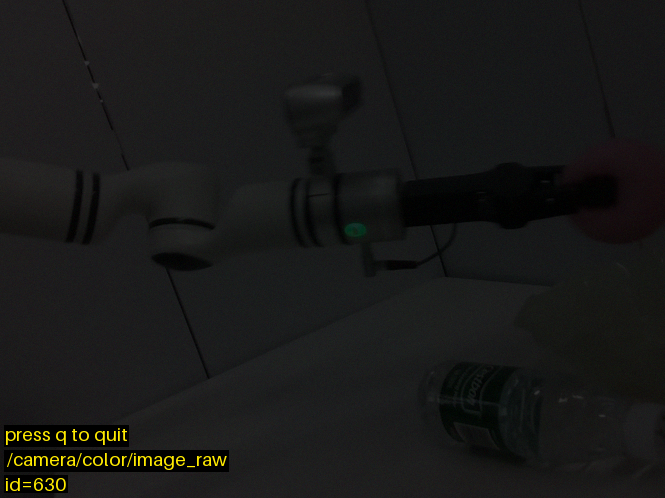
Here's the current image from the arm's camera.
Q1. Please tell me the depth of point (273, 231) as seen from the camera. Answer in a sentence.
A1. Along the camera's viewing axis, point (273, 231) is 48.3cm out.

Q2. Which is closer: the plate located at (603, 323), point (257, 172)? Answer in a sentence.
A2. Between the plate located at (603, 323) and point (257, 172), the lens is nearest to the plate located at (603, 323).

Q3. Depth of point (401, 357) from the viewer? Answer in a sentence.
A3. The camera depth at point (401, 357) is 70.0cm.

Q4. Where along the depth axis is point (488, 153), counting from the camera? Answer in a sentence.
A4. The estimated depth of point (488, 153) from the camera is 79.6cm.

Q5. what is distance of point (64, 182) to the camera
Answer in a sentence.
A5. In camera coordinates, point (64, 182) has a depth of 49.7cm.

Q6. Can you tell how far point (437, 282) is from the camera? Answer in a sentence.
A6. The distance from the camera to point (437, 282) is 96.9cm.

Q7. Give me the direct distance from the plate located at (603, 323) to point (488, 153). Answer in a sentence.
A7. The distance of the plate located at (603, 323) from point (488, 153) is about 29.8cm.

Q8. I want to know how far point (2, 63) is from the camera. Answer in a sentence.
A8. Point (2, 63) is at a depth of 74.9cm.

